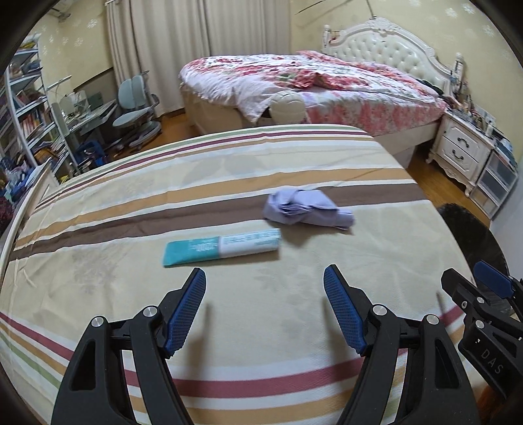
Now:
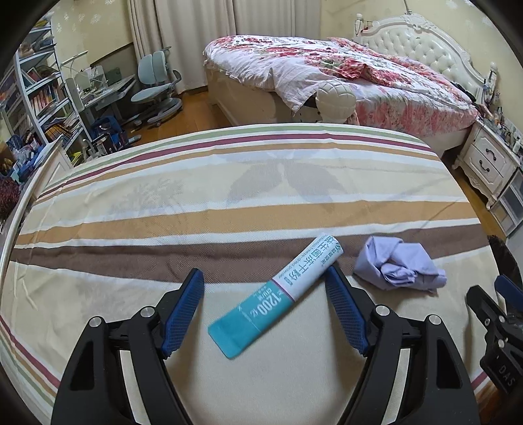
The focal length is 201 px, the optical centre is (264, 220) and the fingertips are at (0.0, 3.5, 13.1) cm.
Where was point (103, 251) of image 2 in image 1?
[95, 228]
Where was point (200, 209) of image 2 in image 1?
[163, 192]
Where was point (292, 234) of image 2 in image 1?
[221, 198]
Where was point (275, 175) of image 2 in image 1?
[216, 165]
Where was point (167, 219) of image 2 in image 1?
[141, 201]
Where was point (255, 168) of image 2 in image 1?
[202, 163]
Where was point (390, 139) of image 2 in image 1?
[322, 130]
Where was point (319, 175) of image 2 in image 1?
[249, 161]
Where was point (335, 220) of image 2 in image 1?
[255, 187]
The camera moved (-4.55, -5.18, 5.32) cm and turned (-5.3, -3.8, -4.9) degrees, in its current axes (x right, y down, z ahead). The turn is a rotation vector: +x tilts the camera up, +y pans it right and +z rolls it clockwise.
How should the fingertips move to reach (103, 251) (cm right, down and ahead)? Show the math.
Match in image 1: (95, 228)
Lens distortion: too large to triangulate
Depth by eye ~ 13.7 cm
Right of the camera ~ -14.6 cm
Down from the camera ~ 2.8 cm
Offset = (right, down, depth) - fingertips = (-14.6, 2.8, 13.7) - (0.0, 3.5, 13.1) = (-14.6, -0.7, 0.6) cm
Would closing now pinch that exact spot? no
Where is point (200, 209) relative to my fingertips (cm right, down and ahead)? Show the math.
Match in image 1: (163, 192)
Lens distortion: too large to triangulate
Depth by eye ~ 15.7 cm
Right of the camera ~ -5.2 cm
Down from the camera ~ -0.9 cm
Offset = (right, down, depth) - fingertips = (-5.2, -0.9, 15.7) - (0.0, 3.5, 13.1) = (-5.2, -4.4, 2.6) cm
Would closing now pinch that exact spot? no
